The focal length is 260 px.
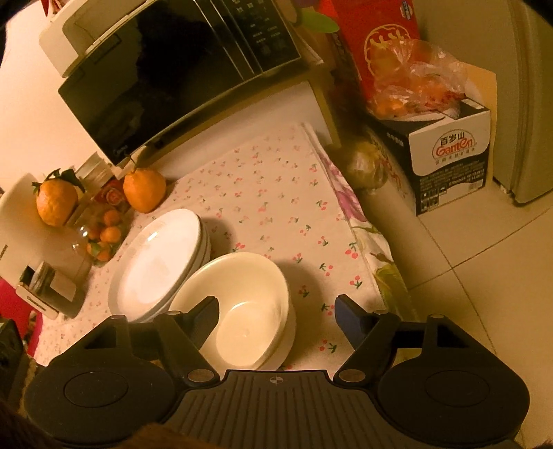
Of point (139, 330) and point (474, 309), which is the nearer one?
point (139, 330)

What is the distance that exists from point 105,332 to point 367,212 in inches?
26.16

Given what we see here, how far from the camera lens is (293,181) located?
0.342 meters

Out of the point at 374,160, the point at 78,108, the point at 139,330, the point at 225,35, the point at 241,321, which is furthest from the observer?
the point at 374,160

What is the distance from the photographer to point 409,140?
1.409ft

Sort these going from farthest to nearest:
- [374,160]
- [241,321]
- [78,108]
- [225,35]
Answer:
[374,160] → [78,108] → [225,35] → [241,321]

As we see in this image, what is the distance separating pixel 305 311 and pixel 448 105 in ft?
1.737

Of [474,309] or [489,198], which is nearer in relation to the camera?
[474,309]

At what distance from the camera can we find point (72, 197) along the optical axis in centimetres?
38.2

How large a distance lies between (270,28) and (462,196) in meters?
0.591

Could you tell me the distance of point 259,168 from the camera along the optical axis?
1.341 feet

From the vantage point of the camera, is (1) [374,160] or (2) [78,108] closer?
(2) [78,108]

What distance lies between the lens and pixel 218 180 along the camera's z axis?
1.454 feet

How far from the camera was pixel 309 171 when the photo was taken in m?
0.337

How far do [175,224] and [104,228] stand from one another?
244 mm

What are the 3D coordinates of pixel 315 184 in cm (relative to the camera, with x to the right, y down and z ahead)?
(4.6, -6.6, 31.2)

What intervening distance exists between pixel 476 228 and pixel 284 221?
0.493 meters

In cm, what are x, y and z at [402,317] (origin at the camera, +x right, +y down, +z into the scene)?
(9.7, 6.1, 17.7)

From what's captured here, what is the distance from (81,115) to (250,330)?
51.7cm

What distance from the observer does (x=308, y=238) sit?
0.864 ft

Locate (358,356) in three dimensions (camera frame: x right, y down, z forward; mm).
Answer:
(23, 33, 64)

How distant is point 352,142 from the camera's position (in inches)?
26.26

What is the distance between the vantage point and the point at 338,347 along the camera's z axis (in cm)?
18.1
